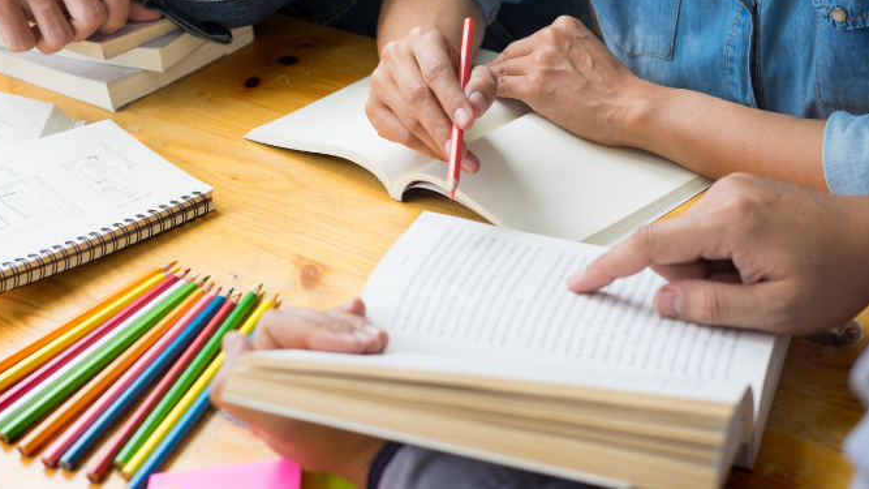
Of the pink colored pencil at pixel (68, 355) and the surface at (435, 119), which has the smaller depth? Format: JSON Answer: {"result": "pink colored pencil at pixel (68, 355)"}
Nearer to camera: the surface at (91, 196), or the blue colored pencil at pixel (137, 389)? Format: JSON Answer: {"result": "blue colored pencil at pixel (137, 389)"}
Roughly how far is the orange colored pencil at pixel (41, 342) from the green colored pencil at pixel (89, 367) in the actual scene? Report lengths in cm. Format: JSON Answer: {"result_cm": 5}
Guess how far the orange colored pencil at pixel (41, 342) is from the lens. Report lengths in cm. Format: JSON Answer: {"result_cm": 63}
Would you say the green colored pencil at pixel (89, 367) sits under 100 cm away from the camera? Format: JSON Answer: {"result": true}
